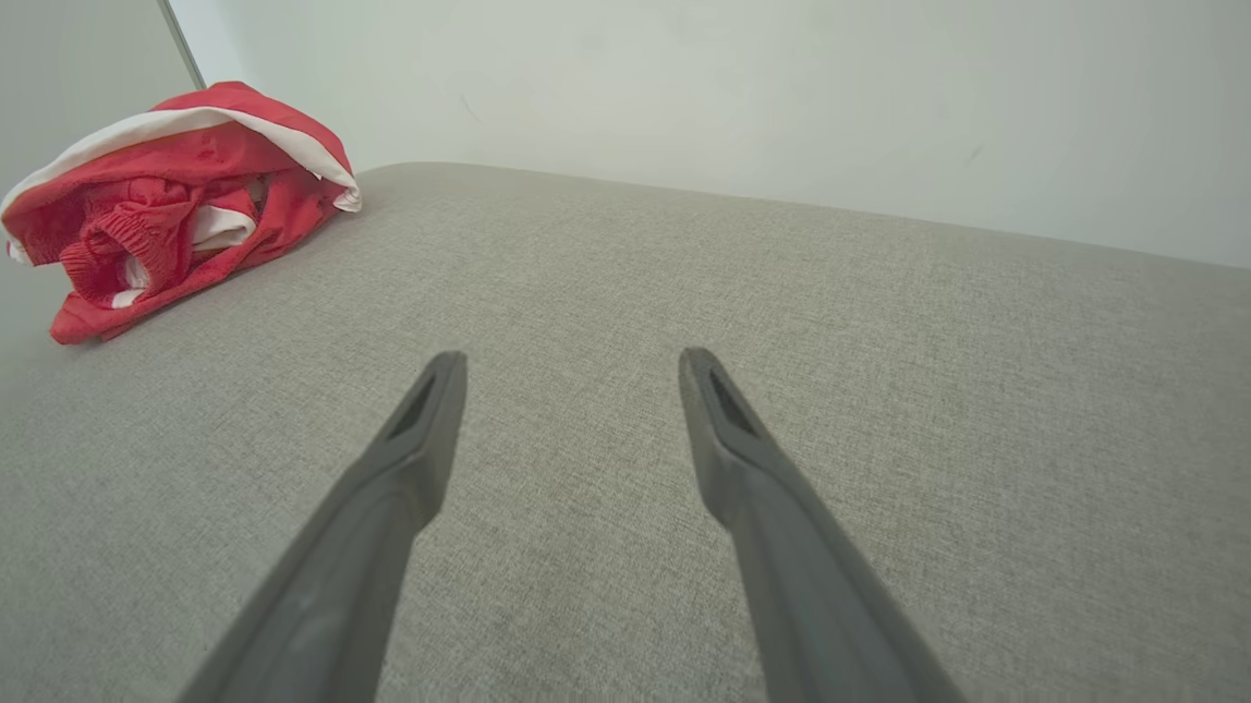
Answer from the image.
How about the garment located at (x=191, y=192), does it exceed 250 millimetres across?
No
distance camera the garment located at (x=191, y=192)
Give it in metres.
0.353 metres
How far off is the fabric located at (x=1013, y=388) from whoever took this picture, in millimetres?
207 millimetres
